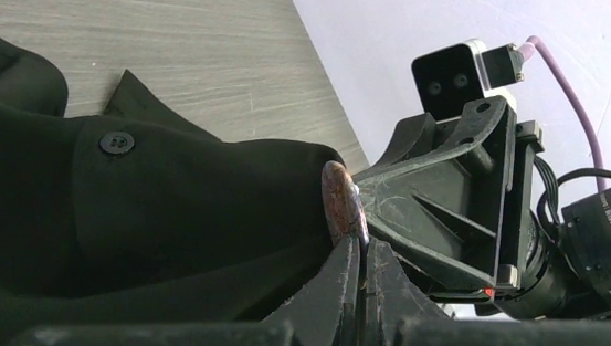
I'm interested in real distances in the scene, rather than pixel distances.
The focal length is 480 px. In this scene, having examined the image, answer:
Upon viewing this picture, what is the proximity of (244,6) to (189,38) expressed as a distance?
0.151 m

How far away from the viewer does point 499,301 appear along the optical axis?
248mm

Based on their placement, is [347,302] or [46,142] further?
[46,142]

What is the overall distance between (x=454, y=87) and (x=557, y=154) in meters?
0.471

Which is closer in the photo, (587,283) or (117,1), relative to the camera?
(587,283)

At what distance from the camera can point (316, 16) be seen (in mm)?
787

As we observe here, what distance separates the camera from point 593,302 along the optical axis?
268 mm

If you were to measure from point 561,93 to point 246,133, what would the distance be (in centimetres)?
44.6

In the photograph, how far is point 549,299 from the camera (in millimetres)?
262

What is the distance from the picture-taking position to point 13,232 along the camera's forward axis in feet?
0.938

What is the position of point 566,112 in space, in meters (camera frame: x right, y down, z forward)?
(0.373, -0.088, 0.643)

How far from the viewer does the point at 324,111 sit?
2.356 ft

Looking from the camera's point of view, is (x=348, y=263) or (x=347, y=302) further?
(x=348, y=263)

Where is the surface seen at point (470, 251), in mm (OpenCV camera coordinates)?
(72, 34, 200)

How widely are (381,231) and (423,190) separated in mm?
35

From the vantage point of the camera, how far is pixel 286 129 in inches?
24.10

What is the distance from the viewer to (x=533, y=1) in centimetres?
64.2
